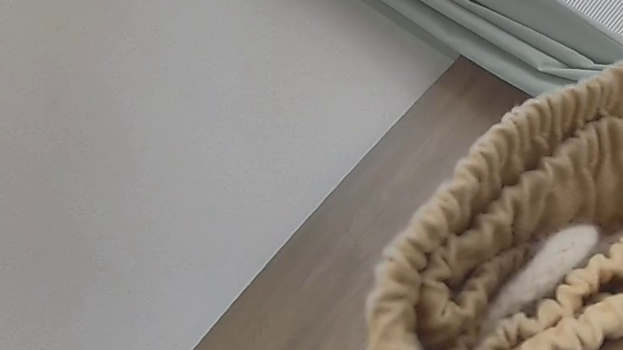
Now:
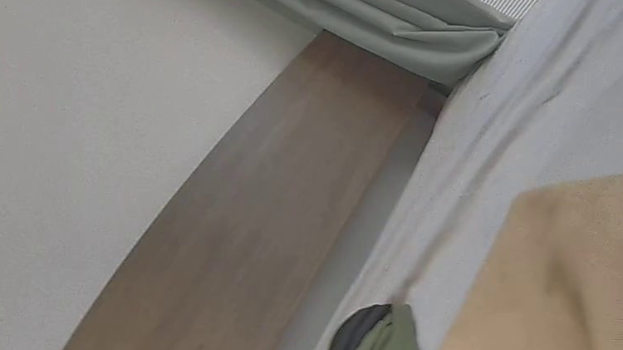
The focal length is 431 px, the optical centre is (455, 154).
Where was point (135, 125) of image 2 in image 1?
[271, 141]
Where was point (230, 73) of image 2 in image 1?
[367, 95]
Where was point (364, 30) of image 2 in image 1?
[507, 62]
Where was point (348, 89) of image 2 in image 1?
[486, 120]
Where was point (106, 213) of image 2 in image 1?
[238, 228]
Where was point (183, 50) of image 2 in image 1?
[320, 68]
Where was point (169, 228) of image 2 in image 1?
[301, 250]
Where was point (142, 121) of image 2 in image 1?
[278, 138]
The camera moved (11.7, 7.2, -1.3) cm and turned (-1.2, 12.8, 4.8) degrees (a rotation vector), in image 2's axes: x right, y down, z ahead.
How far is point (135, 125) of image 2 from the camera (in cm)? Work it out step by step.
Same point in image 1: (271, 141)
Lens distortion: too large to triangulate
Estimated depth ≈ 97.2 cm
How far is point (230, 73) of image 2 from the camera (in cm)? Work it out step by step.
Same point in image 1: (367, 95)
Lens distortion: too large to triangulate
Estimated depth ≈ 115.8 cm
